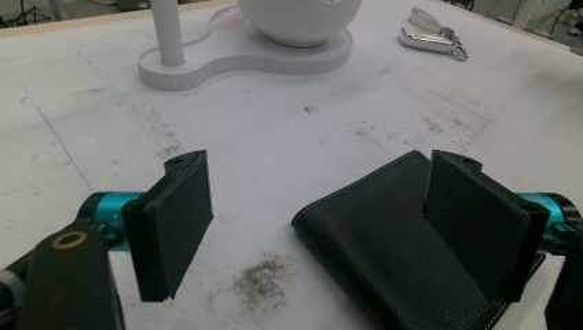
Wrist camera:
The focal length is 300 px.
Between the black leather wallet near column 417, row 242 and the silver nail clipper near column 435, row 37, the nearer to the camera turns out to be the black leather wallet.
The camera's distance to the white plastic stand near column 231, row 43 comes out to 31cm.
